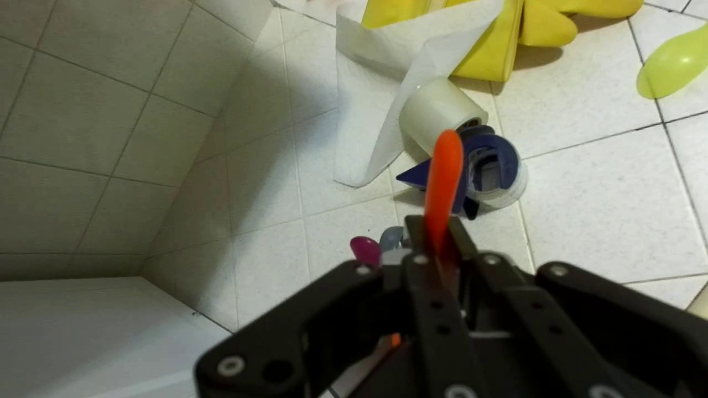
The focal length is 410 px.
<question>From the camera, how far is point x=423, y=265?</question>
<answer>12.5 cm.</answer>
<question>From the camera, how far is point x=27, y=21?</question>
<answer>34.3 cm.</answer>
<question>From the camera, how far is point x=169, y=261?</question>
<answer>54.3 cm.</answer>
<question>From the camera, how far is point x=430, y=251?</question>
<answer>14.0 cm.</answer>
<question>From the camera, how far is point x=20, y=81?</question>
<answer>36.1 cm.</answer>
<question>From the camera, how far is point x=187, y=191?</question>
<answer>54.3 cm.</answer>
